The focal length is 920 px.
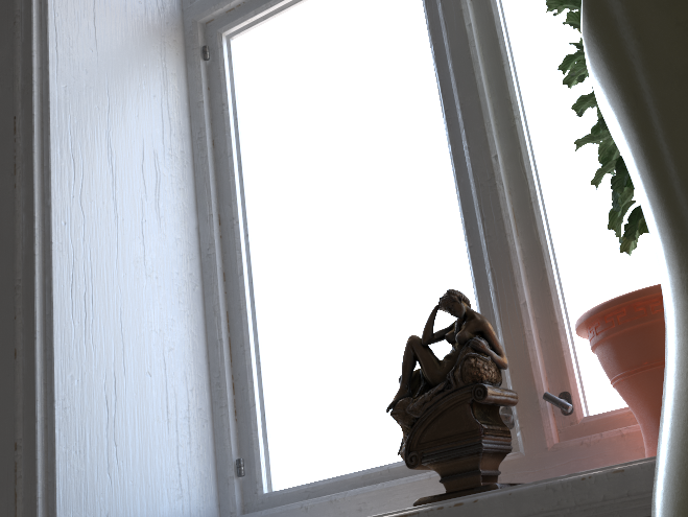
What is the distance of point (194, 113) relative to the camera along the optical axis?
6.90 ft

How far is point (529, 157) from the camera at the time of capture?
5.29 ft

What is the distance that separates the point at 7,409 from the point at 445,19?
1.04m

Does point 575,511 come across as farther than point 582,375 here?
No

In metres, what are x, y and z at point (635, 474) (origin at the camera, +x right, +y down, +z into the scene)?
(0.37, 0.28, 1.15)

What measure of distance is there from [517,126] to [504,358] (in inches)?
17.6

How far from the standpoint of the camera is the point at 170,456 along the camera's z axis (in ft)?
5.78

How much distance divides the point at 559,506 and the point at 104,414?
2.75 ft

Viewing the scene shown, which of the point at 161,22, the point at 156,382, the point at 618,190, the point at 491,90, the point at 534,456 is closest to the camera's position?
the point at 618,190

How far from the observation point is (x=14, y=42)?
184 centimetres

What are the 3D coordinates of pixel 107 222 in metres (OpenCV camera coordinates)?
(-0.44, -0.07, 1.81)

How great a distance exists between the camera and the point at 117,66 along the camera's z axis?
1.96 metres

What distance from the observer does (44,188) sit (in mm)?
1733

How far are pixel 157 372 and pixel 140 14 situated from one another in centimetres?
80

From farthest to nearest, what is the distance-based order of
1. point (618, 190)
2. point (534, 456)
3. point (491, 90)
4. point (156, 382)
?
point (156, 382)
point (491, 90)
point (534, 456)
point (618, 190)

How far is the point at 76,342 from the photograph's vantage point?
5.47ft

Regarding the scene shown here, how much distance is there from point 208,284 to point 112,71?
0.48 metres

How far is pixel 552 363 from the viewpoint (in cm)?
150

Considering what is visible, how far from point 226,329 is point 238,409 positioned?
17 centimetres

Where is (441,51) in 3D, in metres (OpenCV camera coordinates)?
(0.19, -0.40, 1.77)

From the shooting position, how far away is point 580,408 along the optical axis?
146 centimetres

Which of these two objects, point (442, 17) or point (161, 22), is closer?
point (442, 17)

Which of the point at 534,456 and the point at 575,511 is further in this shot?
the point at 534,456
